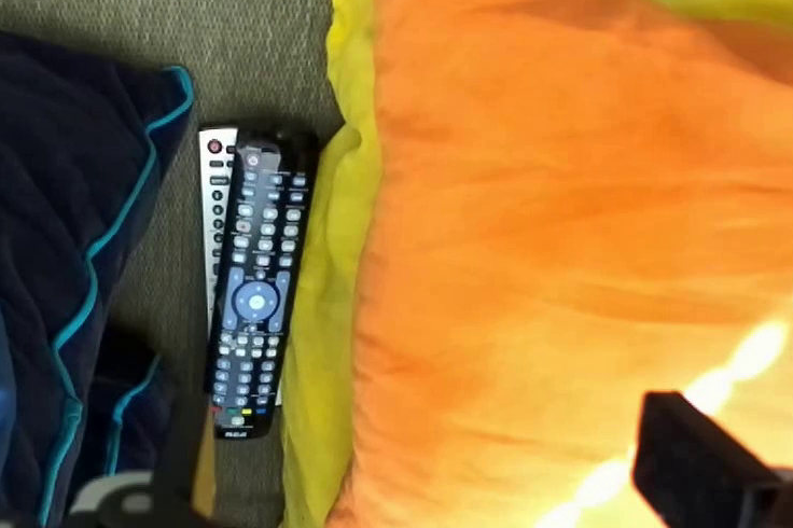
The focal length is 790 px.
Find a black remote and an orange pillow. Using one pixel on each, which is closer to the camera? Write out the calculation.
Black remote: at (277, 152), depth ≈ 44.1 cm
Orange pillow: at (669, 219), depth ≈ 27.9 cm
Depths: 27.9 < 44.1
Closer: orange pillow
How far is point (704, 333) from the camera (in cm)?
28.1
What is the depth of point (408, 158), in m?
0.316
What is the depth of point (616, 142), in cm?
28.3
